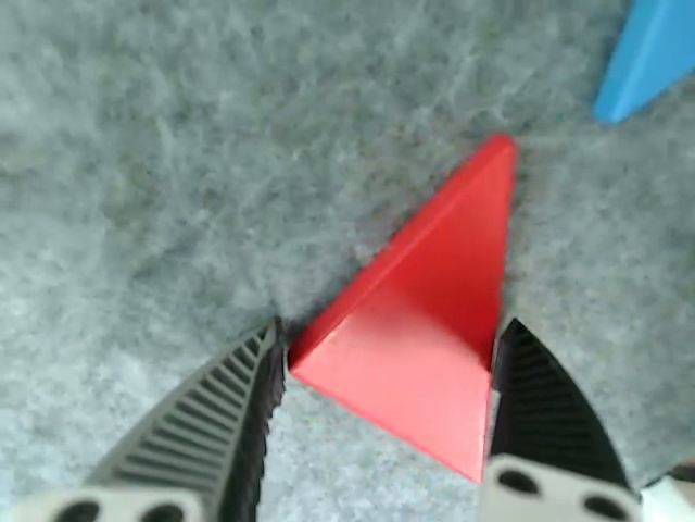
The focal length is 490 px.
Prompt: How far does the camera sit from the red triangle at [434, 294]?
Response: 0.101 m

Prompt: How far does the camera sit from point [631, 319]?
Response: 0.121 m

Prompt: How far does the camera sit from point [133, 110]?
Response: 0.084 m

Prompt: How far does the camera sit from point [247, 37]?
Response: 0.080 m

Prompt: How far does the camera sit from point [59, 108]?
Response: 0.082 m

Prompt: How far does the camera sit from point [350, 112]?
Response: 0.088 m

